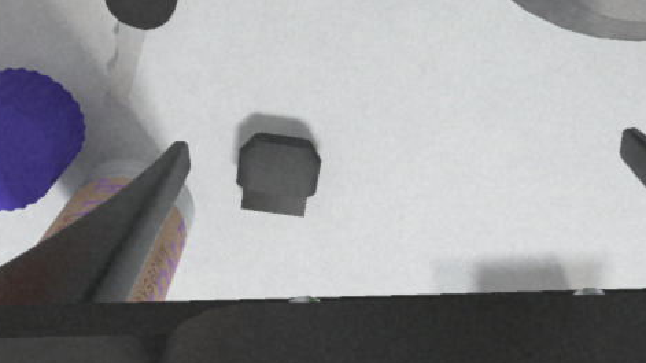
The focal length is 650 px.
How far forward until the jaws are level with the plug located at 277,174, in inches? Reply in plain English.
Depth-wise, along the approach, the plug located at 277,174 lies in front of the fingers by 2.9in.

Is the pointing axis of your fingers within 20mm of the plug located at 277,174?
No

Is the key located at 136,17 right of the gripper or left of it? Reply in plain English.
The lateral correction needed for the key located at 136,17 is to the left.

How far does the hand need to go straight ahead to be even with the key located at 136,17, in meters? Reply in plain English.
Measured along the approach axis, the fingertips are short of the key located at 136,17 by 0.079m.

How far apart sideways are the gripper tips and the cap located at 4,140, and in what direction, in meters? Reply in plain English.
The TCP must translate sideways to align with the cap located at 4,140, by 0.118m left.

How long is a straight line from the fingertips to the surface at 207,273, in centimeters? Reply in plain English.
The Euclidean distance from the gripper fingertips to the surface at 207,273 is 14.4cm.

